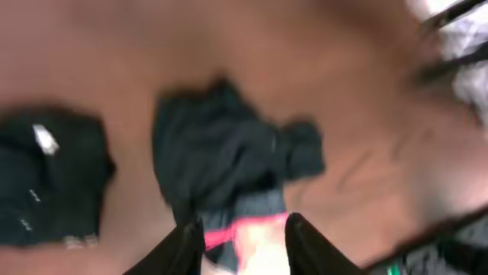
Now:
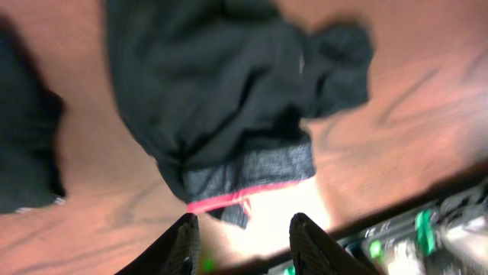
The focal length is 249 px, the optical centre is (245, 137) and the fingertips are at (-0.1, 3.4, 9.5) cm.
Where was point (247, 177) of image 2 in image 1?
[237, 214]
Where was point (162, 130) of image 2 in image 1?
[182, 182]
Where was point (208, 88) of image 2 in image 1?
[213, 156]
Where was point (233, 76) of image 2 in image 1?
[229, 148]
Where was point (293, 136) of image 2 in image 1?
[270, 185]
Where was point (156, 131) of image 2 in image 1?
[178, 182]
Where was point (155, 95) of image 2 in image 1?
[181, 158]
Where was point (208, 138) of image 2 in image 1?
[211, 190]
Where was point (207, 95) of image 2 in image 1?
[212, 160]
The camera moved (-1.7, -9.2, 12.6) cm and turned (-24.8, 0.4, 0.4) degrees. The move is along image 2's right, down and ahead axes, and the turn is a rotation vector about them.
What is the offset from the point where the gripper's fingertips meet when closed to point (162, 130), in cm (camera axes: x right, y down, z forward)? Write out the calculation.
Same point in image 1: (182, 182)
Lens distortion: small
Corrected for the turn = (182, 182) rotated by (24.8, -0.4, -0.4) degrees = (179, 73)
Parallax in y = 73 − 130 = -57 px
Pixels from centre = 73 − 137 = -64 px
Depth = (focal length × move down − pixels from centre × move ahead) ÷ parallax = (249 × (-9.2) − (-64) × 12.6) ÷ (-57) = (-2290.8 − (-806.4)) ÷ (-57) = -1484.4 ÷ (-57) = 26.0 cm
Right of the camera ≈ -8.8 cm
Down from the camera ≈ -0.8 cm
From the fingertips = (right, down, depth) − fingertips = (-8.8, -0.8, 26.0) − (-0.1, 3.4, 9.5) = (-8.7, -4.2, 16.5) cm
If I closed now, would that point be between the fingertips? no
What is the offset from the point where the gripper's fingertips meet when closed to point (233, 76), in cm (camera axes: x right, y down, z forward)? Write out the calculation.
Same point in image 1: (229, 148)
Lens distortion: small
Corrected for the turn = (229, 148) rotated by (24.8, -0.4, -0.4) degrees = (226, 35)
Parallax in y = 35 − 76 = -41 px
Pixels from centre = 35 − 137 = -102 px
Depth = (focal length × move down − pixels from centre × move ahead) ÷ parallax = (249 × (-9.2) − (-102) × 12.6) ÷ (-41) = (-2290.8 − (-1285.2)) ÷ (-41) = -1005.6 ÷ (-41) = 24.5 cm
Right of the camera = (x − centre x) × depth ÷ focal length = (233 − 245) × 24.5 ÷ 249 = -1.2 cm
Down from the camera = (y − centre y) × depth ÷ focal length = (76 − 137) × 24.5 ÷ 249 = -6.0 cm
From the fingertips = (right, down, depth) − fingertips = (-1.2, -6.0, 24.5) − (-0.1, 3.4, 9.5) = (-1.1, -9.4, 15.0) cm
If I closed now, would that point be between the fingertips? no
